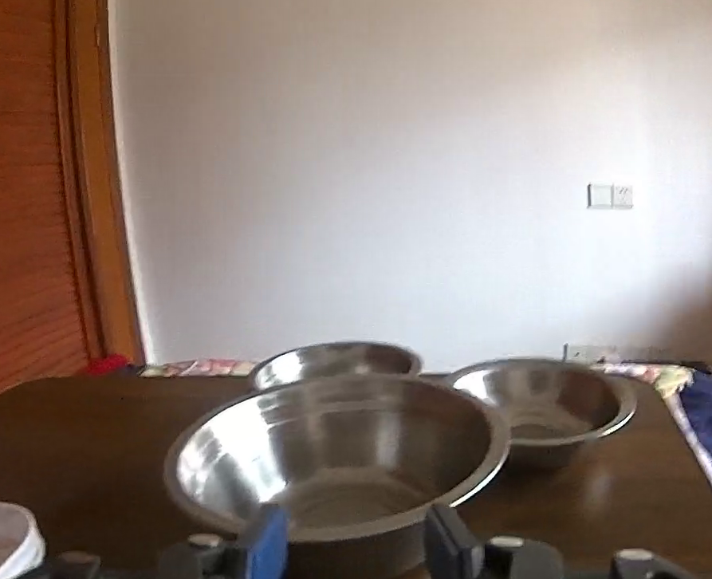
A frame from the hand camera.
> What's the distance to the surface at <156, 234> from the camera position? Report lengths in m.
2.437 meters
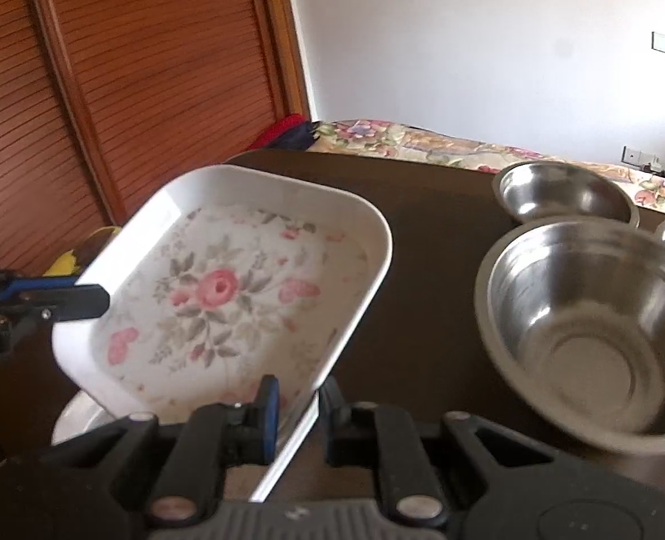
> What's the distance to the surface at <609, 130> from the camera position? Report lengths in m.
1.535 meters
